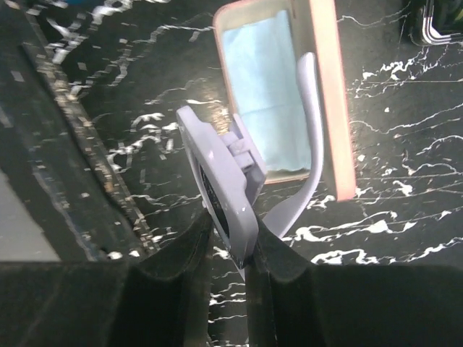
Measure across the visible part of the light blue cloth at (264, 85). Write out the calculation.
Physical size ≈ 13.5 cm
Edge pixels: (253, 23), (281, 170)
Size in pixels = sqrt((281 - 253)^2 + (170 - 23)^2) = 150 px
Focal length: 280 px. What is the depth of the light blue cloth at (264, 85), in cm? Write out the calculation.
Depth = focal length * physical size / size in pixels = 280 * 13.5 / 150 = 25.2 cm
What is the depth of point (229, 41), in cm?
25.0
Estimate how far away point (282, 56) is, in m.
0.24
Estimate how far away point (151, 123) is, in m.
0.30
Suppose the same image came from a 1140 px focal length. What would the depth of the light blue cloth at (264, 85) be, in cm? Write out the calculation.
Depth = focal length * physical size / size in pixels = 1140 * 13.5 / 150 = 102.6 cm
